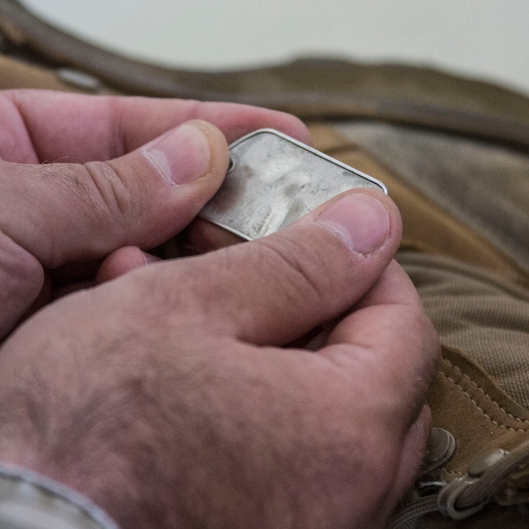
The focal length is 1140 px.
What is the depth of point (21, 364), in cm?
20.8
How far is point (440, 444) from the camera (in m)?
0.240
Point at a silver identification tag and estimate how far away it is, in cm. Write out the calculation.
Pixel: (277, 183)
Edges: (202, 211), (374, 178)
Size in the image = sqrt((374 - 202)^2 + (211 - 178)^2) = 175 px
Real size ≈ 4.0 cm
Distance = focal length * real size / size in the image = 1140 * 4.0 / 175 = 26.1 cm
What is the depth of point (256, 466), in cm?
20.5
